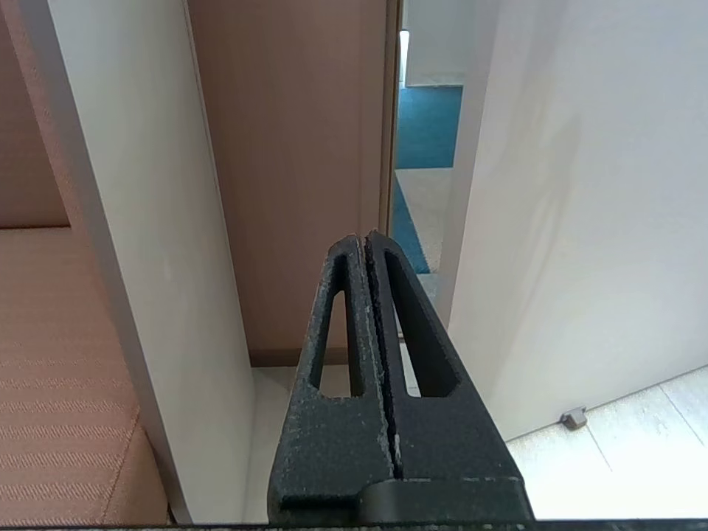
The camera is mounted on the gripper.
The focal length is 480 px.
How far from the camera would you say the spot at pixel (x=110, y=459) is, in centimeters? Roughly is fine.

44 centimeters

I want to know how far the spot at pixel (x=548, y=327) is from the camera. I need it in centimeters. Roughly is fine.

86 centimeters

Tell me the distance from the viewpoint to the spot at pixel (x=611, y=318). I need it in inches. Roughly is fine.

36 inches

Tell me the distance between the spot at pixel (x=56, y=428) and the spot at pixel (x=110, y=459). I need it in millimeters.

76 millimeters

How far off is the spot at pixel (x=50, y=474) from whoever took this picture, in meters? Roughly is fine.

0.42 meters

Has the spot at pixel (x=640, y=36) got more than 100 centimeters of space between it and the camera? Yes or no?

No

